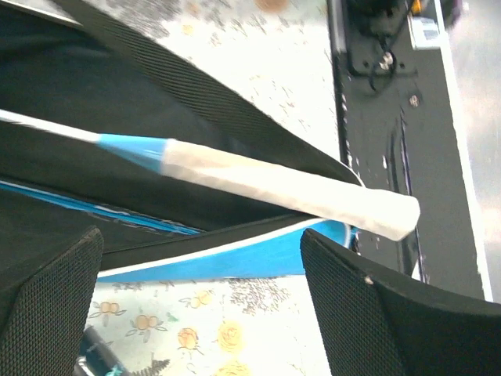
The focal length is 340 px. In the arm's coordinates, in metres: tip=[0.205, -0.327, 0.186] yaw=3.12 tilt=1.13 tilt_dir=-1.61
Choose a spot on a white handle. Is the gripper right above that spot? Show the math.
White handle: pixel (382, 211)
Going straight down, the gripper lands at: (199, 259)
Offset right in the picture ≈ 0.099 m
Offset up in the picture ≈ 0.017 m
Picture right, in the arm's axes = (cos(yaw), sin(yaw)) = (cos(3.12), sin(3.12)) = (-1.000, 0.022)
Picture up, in the arm's axes = (-sin(yaw), cos(yaw)) = (-0.022, -1.000)
Move = offset right × picture right + offset up × picture up = 0.099 × (-1.000, 0.022) + 0.017 × (-0.022, -1.000) = (-0.099, -0.015) m
New position = tip + move = (0.205, -0.327) + (-0.099, -0.015) = (0.106, -0.342) m
Length of the move = √((-0.099)² + (-0.015)²) = 0.100 m
Lined up (within 0.02 m)? 0.100 ≥ 0.02, so no
